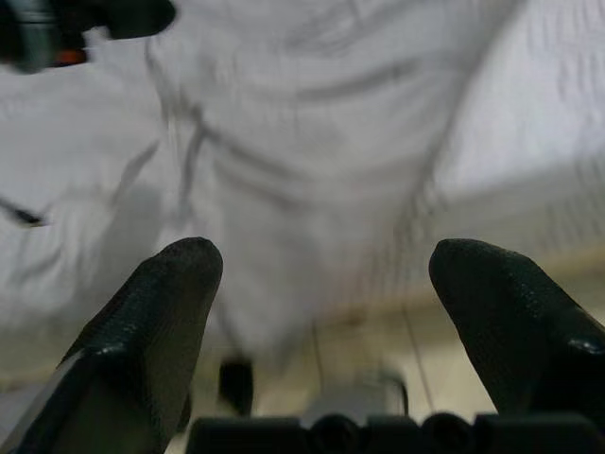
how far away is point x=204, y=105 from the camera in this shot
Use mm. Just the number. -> 365
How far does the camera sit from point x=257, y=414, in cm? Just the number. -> 73.1
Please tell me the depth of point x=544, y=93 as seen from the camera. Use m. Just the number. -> 0.382
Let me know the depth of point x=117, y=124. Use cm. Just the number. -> 45.0
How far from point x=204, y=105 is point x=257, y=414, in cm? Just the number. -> 60.3
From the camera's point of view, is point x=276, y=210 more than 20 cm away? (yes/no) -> yes
